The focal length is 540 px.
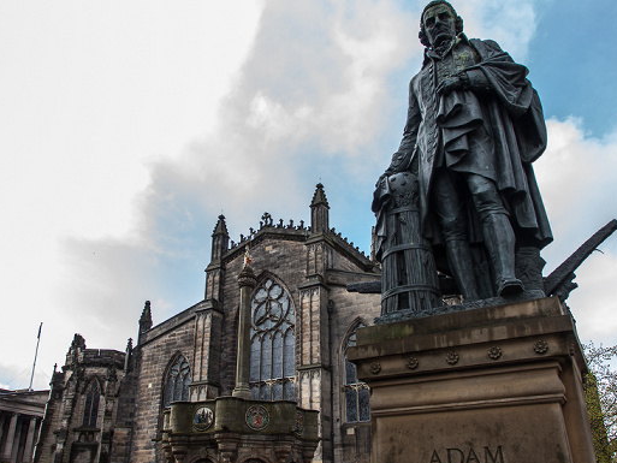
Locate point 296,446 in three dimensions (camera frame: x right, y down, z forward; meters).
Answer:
(-0.35, 6.23, 15.55)

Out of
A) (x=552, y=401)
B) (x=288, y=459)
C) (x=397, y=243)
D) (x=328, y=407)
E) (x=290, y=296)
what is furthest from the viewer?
(x=290, y=296)

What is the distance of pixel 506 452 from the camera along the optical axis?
2.46 m

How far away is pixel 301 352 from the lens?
22738 millimetres

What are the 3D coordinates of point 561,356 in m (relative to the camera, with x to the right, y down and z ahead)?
(1.18, 0.58, 2.53)

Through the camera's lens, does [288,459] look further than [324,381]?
No

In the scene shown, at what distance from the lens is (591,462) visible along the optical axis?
2396mm

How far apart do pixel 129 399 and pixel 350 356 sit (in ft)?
87.1

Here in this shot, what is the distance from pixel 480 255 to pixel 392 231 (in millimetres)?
575

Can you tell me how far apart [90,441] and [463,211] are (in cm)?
3059

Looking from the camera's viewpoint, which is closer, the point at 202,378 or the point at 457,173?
the point at 457,173

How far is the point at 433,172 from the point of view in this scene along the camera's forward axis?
3446 millimetres

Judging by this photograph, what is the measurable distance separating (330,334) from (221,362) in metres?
5.92

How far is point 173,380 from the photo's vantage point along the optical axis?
26.6 meters

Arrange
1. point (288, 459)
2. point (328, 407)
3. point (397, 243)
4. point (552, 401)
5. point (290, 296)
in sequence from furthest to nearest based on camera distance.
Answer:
1. point (290, 296)
2. point (328, 407)
3. point (288, 459)
4. point (397, 243)
5. point (552, 401)

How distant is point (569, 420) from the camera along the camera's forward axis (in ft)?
8.34

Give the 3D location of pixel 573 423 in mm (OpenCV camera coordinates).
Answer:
(1230, 895, 2519)

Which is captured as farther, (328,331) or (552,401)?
(328,331)

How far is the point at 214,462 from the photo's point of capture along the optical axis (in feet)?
47.5

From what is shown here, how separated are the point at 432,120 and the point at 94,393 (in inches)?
1251

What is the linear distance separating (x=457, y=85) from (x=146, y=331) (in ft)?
91.2

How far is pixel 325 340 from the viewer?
22.4 meters

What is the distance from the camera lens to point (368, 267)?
29374mm
